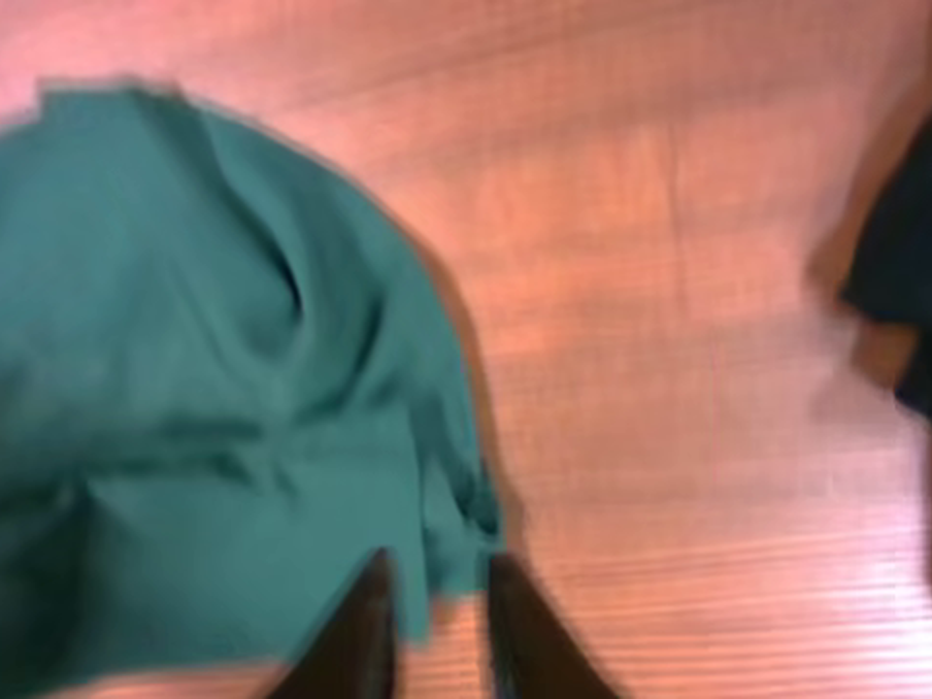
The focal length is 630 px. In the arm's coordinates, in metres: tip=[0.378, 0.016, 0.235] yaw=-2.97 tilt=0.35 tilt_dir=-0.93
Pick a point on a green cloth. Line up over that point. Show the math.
Green cloth: at (156, 404)
Going straight down, the gripper lands at: (533, 362)
Error right in the picture ~ -0.216 m
Error up in the picture ~ -0.030 m
Picture right, in the arm's axes = (cos(yaw), sin(yaw)) = (cos(-2.97), sin(-2.97)) = (-0.985, -0.171)
Picture up, in the arm's axes = (-sin(yaw), cos(yaw)) = (0.171, -0.985)
Move = error right * picture right + error up * picture up = -0.216 * (-0.985, -0.171) + (-0.030) * (0.171, -0.985) = (0.208, 0.066) m
Target = tip + move = (0.378, 0.016) + (0.208, 0.066) = (0.586, 0.082) m
Length of the move = sqrt(0.208**2 + 0.066**2) = 0.218 m
Lined up before moving (within 0.02 m)? 0.218 >= 0.02, so no
